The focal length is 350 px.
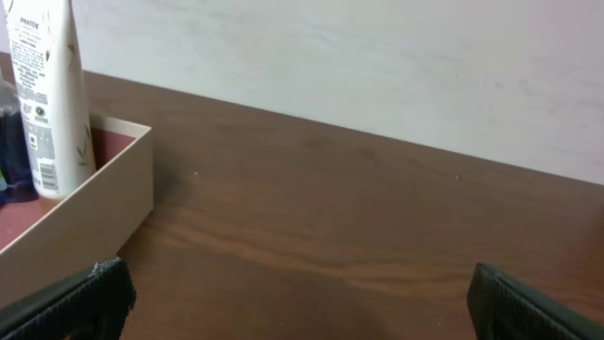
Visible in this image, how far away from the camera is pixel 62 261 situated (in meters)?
0.226

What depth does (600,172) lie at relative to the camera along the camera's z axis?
0.615m

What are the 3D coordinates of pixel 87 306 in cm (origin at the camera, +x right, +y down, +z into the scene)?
(-4.7, 3.0, 7.7)

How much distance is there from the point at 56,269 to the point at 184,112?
362 millimetres

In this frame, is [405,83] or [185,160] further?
[405,83]

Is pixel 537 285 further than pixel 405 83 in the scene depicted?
No

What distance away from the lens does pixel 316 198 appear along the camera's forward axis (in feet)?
1.405

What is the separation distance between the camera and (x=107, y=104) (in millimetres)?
522

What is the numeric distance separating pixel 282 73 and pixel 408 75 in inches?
8.03

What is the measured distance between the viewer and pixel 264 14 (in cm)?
53.7

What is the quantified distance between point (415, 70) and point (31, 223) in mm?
531

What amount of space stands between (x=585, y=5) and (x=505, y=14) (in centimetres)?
10.3

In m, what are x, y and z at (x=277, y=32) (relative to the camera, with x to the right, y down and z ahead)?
(-0.040, -0.218, 0.548)

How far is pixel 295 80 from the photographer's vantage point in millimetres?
587

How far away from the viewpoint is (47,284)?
8.55 inches

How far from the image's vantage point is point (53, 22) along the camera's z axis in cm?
23.0

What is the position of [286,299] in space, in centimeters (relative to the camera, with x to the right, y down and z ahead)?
(-1.3, 10.8, 29.8)

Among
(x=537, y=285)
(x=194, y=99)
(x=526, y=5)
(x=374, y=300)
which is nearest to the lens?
(x=374, y=300)

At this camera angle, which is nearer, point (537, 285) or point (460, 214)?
point (537, 285)

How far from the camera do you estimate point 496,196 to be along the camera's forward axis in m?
0.526

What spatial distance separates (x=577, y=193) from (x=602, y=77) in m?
0.187

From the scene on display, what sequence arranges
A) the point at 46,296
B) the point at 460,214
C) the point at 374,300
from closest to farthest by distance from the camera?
the point at 46,296 < the point at 374,300 < the point at 460,214

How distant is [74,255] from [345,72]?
0.457 m
